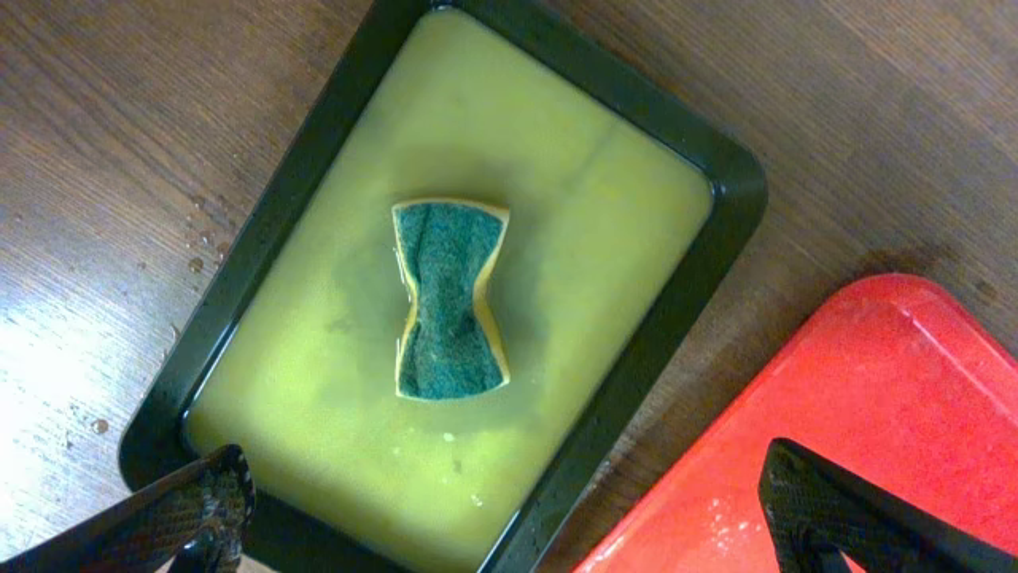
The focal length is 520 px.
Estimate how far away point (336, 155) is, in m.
0.249
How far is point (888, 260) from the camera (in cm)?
27.7
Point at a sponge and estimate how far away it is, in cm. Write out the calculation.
Pixel: (450, 231)
Edges: (450, 199), (450, 398)
Size in the image = 398 - 199 = 199 px
Real size: about 9.0 cm
Depth = focal length * real size / size in the image = 520 * 9.0 / 199 = 23.5 cm
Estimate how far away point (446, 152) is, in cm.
25.3
